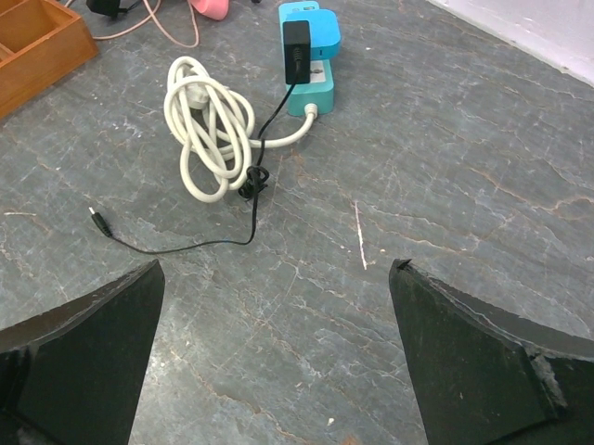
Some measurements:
Q1. Measure the surface at x=549, y=318 to the surface at x=37, y=113, straight line. Answer in centimetres. A rough figure will do. Return JSON.
A1. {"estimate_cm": 55}

Q2. Estimate how far from the lens the surface at x=37, y=325 is. Answer in centimetres. A rough figure will do. Return JSON.
A2. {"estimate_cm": 8}

Q3. How much extra depth does the surface at x=151, y=19 have over the surface at x=259, y=298 (centimetres)? A rough figure will do. Return JSON.
A3. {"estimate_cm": 20}

Q4. Depth of the surface at x=304, y=413 from the viewer (centimetres)? A rough figure will do. Return JSON.
A4. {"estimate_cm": 29}

Q5. How far is the surface at x=549, y=318 from me, looking through this camera (centimetres)? A rough figure will do. Return JSON.
A5. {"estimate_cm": 32}

Q6. quick q: the surface at x=10, y=211 farther from cam than the surface at x=37, y=113? Return JSON.
A6. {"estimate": false}

